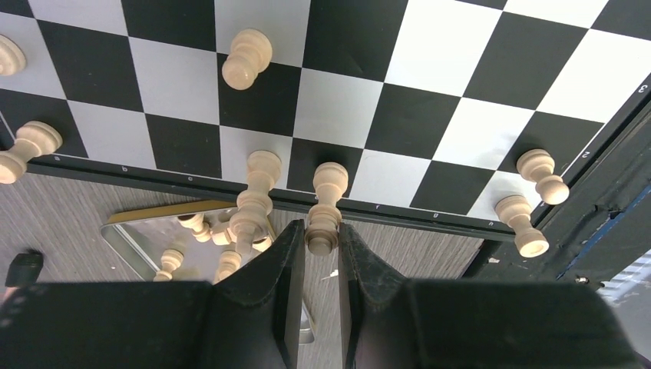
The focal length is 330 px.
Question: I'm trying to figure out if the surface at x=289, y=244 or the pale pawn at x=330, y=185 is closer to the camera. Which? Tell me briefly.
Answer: Going with the surface at x=289, y=244.

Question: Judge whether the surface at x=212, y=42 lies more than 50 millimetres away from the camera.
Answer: yes

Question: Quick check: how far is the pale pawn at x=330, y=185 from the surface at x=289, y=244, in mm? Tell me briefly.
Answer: Close to 58 millimetres.

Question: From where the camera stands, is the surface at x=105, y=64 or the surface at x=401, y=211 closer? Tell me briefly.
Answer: the surface at x=105, y=64

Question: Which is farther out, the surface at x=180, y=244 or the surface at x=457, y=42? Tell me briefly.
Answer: The surface at x=180, y=244, I'd say.

